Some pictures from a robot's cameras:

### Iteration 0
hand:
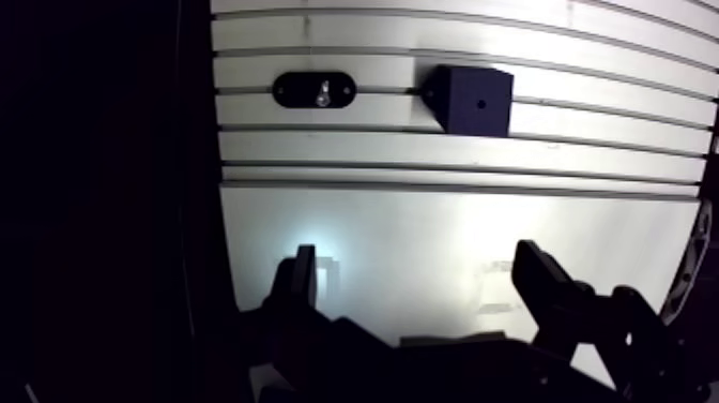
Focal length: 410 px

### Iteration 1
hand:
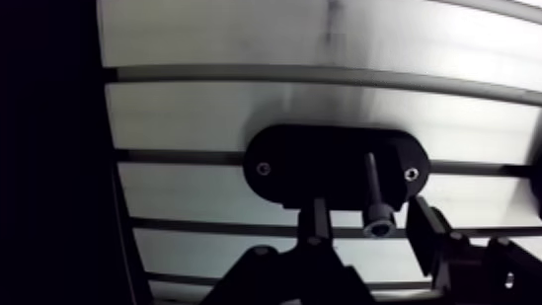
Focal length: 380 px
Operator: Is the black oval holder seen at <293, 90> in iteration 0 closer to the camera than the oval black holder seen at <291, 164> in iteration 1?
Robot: no
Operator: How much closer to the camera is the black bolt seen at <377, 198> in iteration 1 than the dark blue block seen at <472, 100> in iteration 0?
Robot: 254mm
